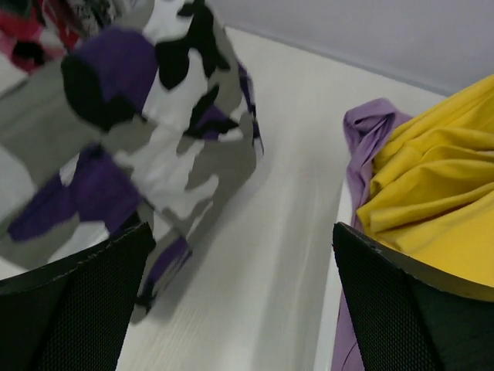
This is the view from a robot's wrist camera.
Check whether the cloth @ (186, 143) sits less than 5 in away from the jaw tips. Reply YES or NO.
NO
